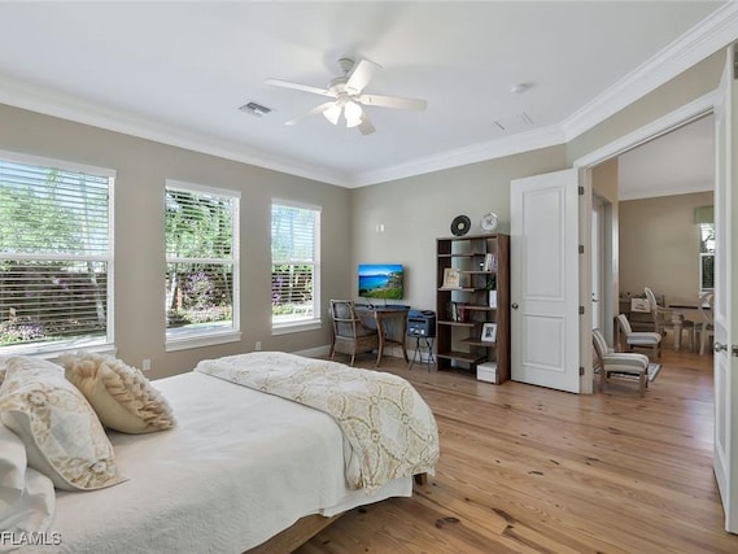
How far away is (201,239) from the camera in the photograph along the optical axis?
447 cm

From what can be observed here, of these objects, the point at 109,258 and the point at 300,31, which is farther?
the point at 109,258

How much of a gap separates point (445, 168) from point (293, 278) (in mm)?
2662

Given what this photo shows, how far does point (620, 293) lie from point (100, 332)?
8.49 metres

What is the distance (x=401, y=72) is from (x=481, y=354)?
11.1 feet

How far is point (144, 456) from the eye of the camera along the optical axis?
140 centimetres

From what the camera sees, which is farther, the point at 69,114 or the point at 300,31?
the point at 69,114

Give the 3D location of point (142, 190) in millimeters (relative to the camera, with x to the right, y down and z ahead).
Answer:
(-2347, -906, 3967)

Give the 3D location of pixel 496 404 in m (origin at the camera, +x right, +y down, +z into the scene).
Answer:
(1.24, 1.23, 3.52)

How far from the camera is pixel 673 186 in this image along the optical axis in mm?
6614

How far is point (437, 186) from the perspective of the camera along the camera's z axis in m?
5.13

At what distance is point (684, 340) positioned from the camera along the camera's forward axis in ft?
20.8

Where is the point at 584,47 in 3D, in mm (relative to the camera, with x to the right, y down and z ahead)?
(1526, -1623, 2539)

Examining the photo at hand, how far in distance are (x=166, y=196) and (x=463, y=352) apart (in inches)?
158

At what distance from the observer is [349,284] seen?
6.17m

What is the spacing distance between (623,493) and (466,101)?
3.23m

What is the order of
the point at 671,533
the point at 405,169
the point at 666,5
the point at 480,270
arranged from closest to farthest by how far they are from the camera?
the point at 671,533 → the point at 666,5 → the point at 480,270 → the point at 405,169

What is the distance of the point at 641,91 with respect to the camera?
9.46ft

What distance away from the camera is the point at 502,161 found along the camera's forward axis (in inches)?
177

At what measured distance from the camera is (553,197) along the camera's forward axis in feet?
12.8

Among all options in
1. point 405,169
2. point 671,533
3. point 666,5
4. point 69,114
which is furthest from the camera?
point 405,169

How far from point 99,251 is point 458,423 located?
12.2 ft

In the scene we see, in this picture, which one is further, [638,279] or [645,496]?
[638,279]
